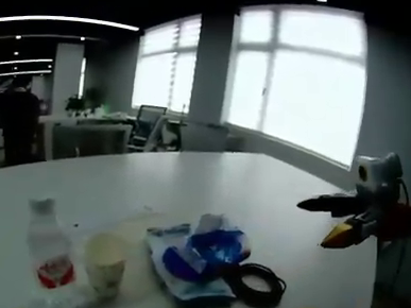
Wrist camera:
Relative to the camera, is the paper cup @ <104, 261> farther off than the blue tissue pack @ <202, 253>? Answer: No.
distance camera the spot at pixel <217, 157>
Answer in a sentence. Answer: Relative to the camera, the spot at pixel <217, 157> sits at a depth of 43.8 inches.
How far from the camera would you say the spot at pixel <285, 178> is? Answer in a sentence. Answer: From the viewpoint of this photo, the spot at pixel <285, 178> is 38.2 inches away.
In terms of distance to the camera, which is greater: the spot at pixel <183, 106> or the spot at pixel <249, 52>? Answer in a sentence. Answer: When the spot at pixel <183, 106> and the spot at pixel <249, 52> are compared by camera distance, the farther is the spot at pixel <183, 106>.
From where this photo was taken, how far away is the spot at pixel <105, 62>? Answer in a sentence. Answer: The distance from the camera to the spot at pixel <105, 62> is 195.8 inches.
